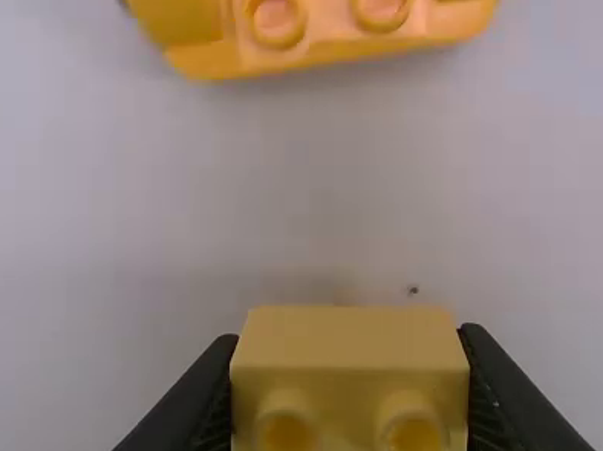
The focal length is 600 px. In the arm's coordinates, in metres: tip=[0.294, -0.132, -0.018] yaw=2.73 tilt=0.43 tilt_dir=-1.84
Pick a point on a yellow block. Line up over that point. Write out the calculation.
Yellow block: at (349, 358)
Spot straight below the gripper: (349, 362)
Offset right in the image: about 0.000 m
Offset up in the image: about 0.007 m
Image right, in the arm's axes = (cos(yaw), sin(yaw)) = (cos(2.73), sin(2.73)) = (-0.916, 0.400)
Image up, in the arm's axes = (-sin(yaw), cos(yaw)) = (-0.400, -0.916)
Move = offset right * image right + offset up * image up = 0.000 * (-0.916, 0.400) + 0.007 * (-0.400, -0.916) = (-0.003, -0.006) m
Target = tip + move = (0.294, -0.132) + (-0.003, -0.006) = (0.291, -0.138) m
Length of the move = sqrt((-0.003)^2 + (-0.006)^2) = 0.007 m
Lined up before the move (within 0.02 m)? 0.007 < 0.02, so yes
